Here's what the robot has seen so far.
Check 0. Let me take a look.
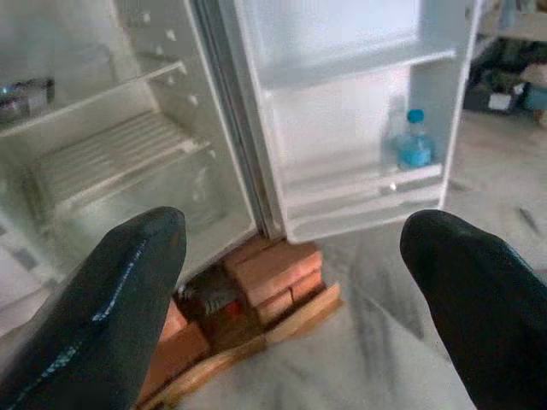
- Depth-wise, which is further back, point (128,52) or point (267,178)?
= point (128,52)
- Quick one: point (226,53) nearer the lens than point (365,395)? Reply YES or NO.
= YES
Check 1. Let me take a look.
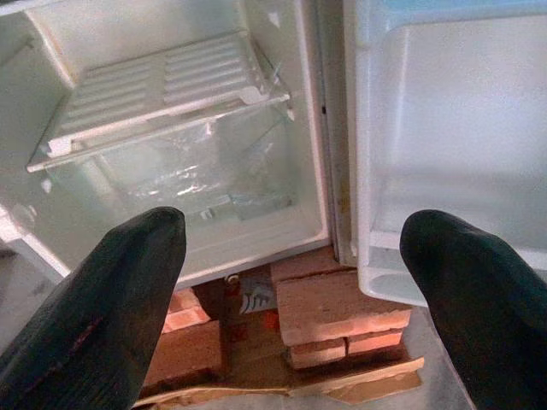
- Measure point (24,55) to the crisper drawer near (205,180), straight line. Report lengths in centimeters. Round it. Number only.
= 33
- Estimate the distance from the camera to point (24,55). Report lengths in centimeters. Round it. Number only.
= 53
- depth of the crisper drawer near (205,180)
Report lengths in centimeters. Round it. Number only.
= 58
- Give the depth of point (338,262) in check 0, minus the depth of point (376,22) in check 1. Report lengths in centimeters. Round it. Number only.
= 84
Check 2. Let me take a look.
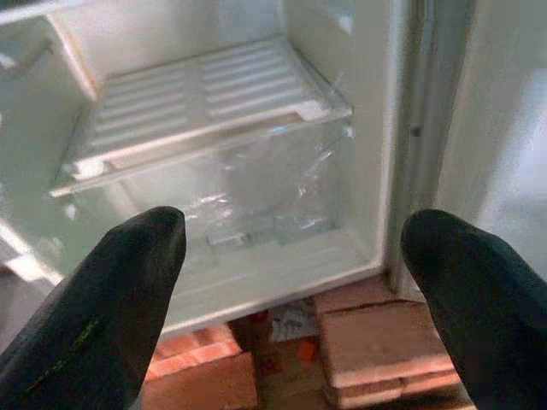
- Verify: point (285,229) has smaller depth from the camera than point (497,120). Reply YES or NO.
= NO
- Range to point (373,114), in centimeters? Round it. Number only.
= 40
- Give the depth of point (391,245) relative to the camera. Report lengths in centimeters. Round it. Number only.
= 49
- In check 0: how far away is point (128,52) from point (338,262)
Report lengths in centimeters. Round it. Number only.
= 79
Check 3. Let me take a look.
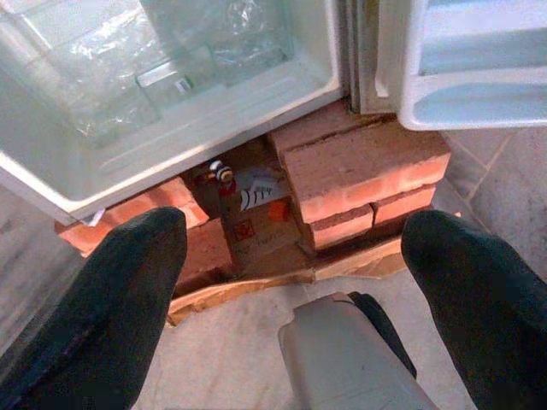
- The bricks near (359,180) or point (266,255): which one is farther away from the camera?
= point (266,255)
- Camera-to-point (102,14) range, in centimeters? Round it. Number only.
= 40
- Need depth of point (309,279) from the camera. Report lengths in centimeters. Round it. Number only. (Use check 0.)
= 89
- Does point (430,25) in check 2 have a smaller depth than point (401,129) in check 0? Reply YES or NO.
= YES
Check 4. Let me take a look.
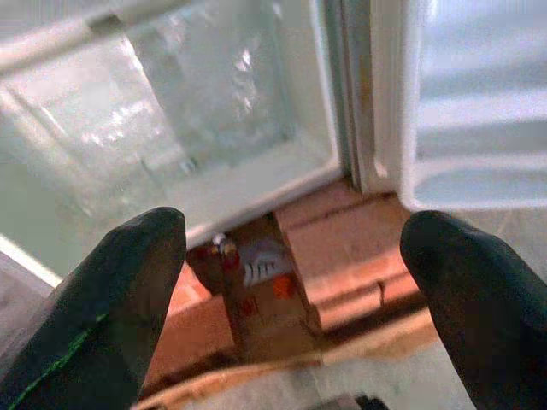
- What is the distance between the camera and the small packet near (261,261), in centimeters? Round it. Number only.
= 68
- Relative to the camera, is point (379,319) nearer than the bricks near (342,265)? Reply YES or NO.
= NO
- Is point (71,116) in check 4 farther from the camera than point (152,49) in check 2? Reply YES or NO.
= NO
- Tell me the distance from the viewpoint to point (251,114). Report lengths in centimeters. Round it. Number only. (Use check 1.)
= 50
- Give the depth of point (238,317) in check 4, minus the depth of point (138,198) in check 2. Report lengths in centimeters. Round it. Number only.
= 10
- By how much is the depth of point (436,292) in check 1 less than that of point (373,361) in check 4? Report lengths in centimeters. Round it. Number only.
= 44
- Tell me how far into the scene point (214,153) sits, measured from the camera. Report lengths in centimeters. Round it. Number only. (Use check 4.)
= 51
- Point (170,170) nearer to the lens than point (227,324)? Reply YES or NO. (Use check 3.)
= YES
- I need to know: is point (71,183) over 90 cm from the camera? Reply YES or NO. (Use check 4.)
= NO
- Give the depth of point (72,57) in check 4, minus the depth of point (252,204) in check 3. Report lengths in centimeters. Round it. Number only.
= -30
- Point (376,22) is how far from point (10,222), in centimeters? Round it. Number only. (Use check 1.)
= 46
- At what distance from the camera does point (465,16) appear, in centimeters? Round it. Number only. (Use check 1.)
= 22
